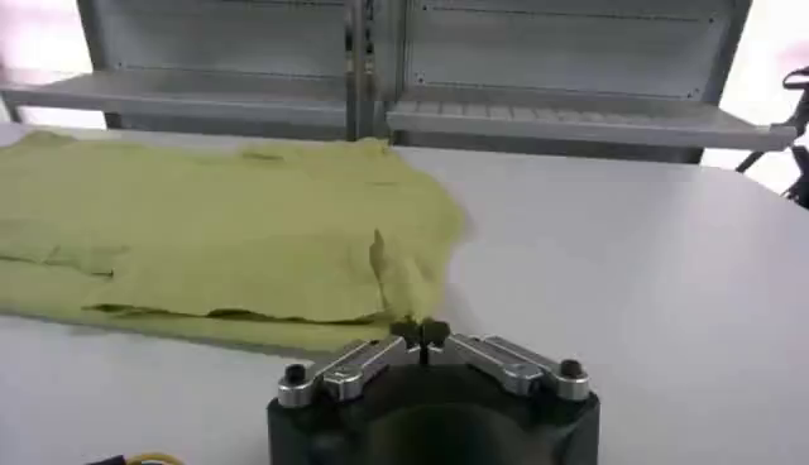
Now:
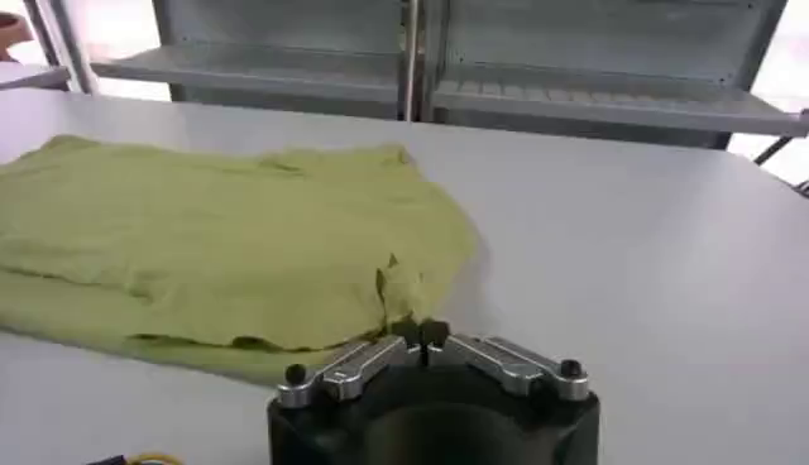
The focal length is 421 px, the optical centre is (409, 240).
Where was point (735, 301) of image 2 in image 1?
[786, 377]
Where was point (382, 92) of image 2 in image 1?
[331, 115]
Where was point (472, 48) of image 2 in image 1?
[430, 68]
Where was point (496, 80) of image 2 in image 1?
[456, 100]
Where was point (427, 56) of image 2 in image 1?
[382, 77]
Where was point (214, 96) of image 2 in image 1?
[154, 125]
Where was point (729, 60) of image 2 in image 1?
[693, 75]
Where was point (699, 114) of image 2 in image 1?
[671, 129]
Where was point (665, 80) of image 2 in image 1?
[631, 97]
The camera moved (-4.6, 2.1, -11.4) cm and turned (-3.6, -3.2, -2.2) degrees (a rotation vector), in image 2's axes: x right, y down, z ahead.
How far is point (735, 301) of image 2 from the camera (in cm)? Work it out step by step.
Match in image 1: (786, 377)
Lens distortion: small
Without the rotation = (786, 377) rotated by (3.6, 3.2, 2.2) degrees = (817, 370)
Shift in x = 817 − 735 = 82 px
Pixels from centre = 817 − 409 = 408 px
Depth = (focal length × move right − pixels from centre × move ahead) ÷ shift = (421 × (-4.6) − 408 × (-11.4)) ÷ 82 = (-1936.6 − (-4651.2)) ÷ 82 = 2714.6 ÷ 82 = 33.1 cm
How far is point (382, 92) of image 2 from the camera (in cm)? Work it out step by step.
Match in image 1: (331, 115)
Lens distortion: small
Without the rotation = (331, 115) rotated by (3.6, 3.2, 2.2) degrees = (359, 84)
Shift in x = 359 − 382 = -23 px
Pixels from centre = 359 − 409 = -50 px
Depth = (focal length × move right − pixels from centre × move ahead) ÷ shift = (421 × (-4.6) − (-50) × (-11.4)) ÷ (-23) = (-1936.6 − 570) ÷ (-23) = -2506.6 ÷ (-23) = 109.0 cm
